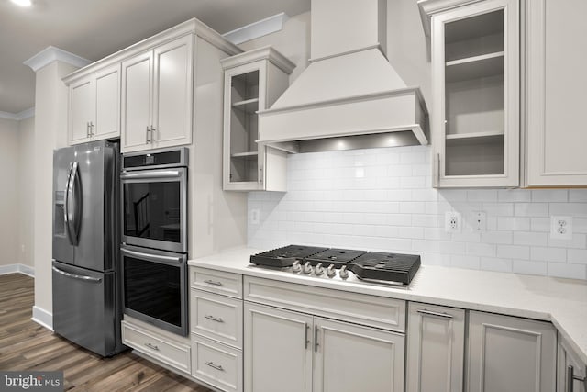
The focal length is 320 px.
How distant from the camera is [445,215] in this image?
2.06 metres

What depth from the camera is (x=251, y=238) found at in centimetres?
286

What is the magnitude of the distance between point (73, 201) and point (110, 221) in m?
0.44

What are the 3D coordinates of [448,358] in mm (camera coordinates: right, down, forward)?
(697, 732, 1437)

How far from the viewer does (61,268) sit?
121 inches

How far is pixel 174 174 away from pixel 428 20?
6.38 feet

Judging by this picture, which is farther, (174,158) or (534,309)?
(174,158)

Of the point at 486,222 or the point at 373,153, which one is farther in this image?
the point at 373,153

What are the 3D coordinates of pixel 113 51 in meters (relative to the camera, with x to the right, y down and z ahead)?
(-1.89, -1.51, 3.34)

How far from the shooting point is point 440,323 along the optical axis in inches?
57.2

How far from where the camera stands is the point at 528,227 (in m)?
1.85

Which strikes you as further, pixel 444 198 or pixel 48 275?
pixel 48 275

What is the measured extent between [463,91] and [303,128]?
973mm

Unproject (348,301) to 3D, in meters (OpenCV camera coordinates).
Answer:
(0.29, 0.56, 1.68)

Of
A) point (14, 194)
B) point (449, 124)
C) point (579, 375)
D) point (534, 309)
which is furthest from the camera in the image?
point (14, 194)

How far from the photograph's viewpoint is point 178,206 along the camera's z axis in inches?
92.7

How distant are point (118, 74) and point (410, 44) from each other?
243 cm

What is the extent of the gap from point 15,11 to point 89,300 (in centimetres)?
246

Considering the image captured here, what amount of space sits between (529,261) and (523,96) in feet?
3.09

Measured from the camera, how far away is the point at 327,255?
212 centimetres

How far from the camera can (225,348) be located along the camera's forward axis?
7.05 feet

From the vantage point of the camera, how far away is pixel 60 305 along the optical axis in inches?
121

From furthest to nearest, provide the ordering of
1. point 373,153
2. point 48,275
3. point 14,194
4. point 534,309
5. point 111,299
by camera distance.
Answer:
1. point 14,194
2. point 48,275
3. point 111,299
4. point 373,153
5. point 534,309
